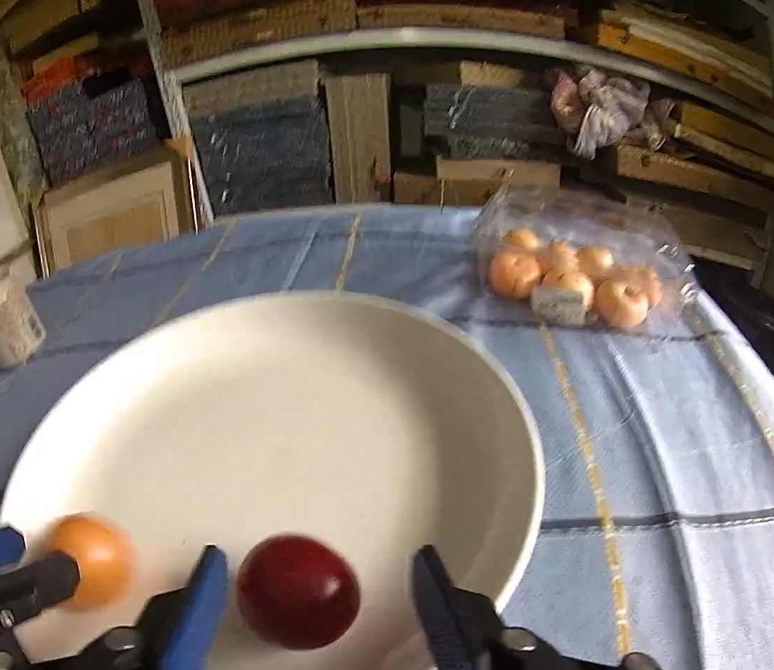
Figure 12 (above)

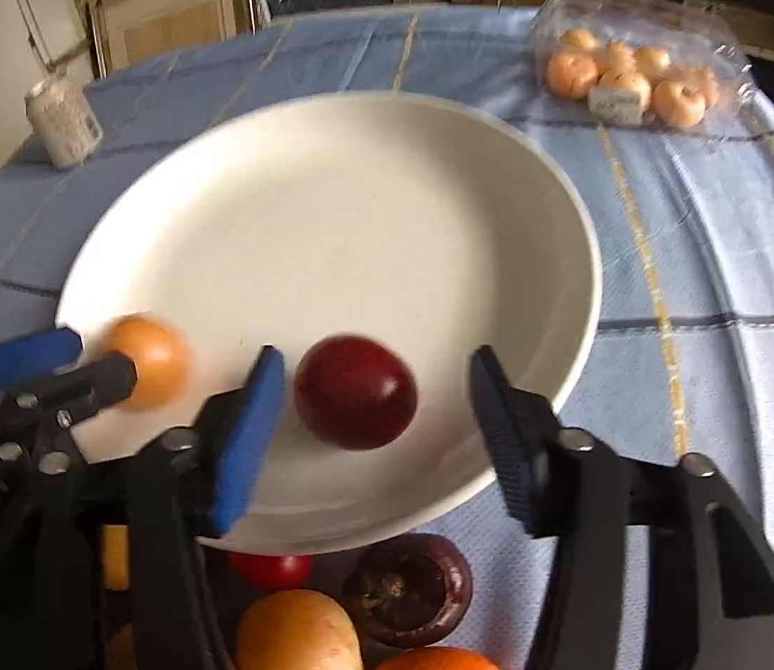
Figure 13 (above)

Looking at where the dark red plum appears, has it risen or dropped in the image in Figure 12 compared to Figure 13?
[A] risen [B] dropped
[B] dropped
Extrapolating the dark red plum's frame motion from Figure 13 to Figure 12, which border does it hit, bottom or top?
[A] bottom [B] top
[A] bottom
